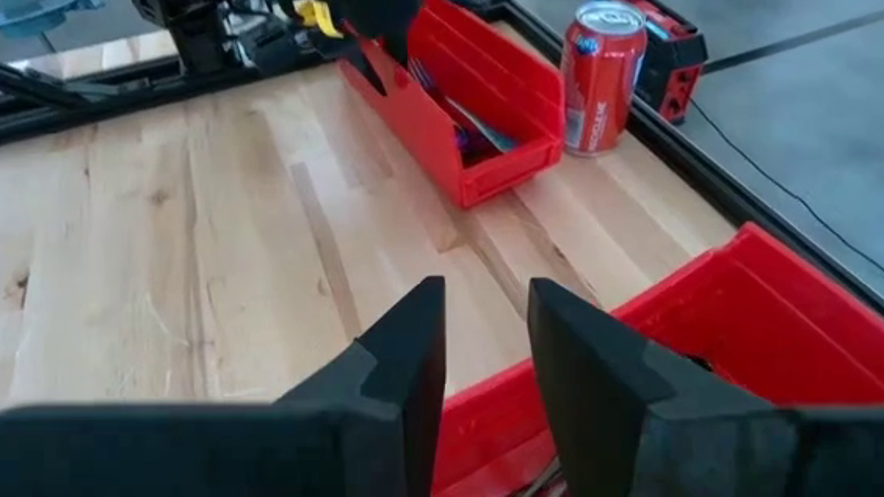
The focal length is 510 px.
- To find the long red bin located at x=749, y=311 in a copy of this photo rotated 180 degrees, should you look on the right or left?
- Left.
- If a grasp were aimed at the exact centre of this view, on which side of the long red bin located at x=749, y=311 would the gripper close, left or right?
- Left.
